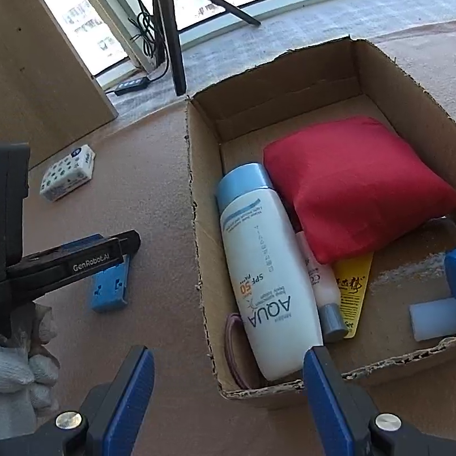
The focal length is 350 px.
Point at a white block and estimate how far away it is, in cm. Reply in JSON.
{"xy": [435, 318], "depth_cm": 16.6}
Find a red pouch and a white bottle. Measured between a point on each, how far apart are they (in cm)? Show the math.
Red pouch: at (356, 188), depth ≈ 18.0 cm
White bottle: at (271, 278), depth ≈ 18.6 cm
Gap in the image plane ≈ 6.8 cm
Depth gap = 18.6 − 18.0 = 0.6 cm
Total distance = √(gap in the image plane² + depth gap²) = √(6.8² + 0.6²) = 6.8 cm
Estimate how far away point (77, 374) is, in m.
0.266
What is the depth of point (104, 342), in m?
0.270
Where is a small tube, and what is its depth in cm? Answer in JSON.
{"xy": [319, 289], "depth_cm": 18.8}
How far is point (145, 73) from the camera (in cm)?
50.9
